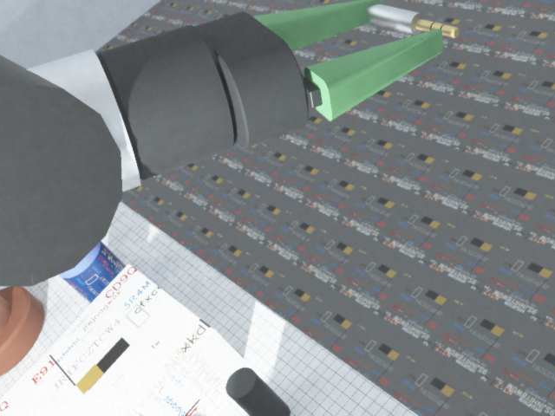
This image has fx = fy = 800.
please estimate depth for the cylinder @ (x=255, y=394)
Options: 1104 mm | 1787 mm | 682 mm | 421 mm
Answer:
682 mm
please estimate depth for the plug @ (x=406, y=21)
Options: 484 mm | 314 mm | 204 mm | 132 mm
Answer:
484 mm
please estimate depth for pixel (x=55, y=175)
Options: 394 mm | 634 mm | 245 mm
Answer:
394 mm
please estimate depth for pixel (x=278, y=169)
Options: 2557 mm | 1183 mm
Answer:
2557 mm
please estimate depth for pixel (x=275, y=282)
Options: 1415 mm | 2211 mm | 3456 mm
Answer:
2211 mm
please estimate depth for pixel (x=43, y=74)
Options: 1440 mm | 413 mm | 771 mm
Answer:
413 mm
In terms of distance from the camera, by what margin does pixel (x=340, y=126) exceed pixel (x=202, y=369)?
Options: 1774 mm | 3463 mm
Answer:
1774 mm
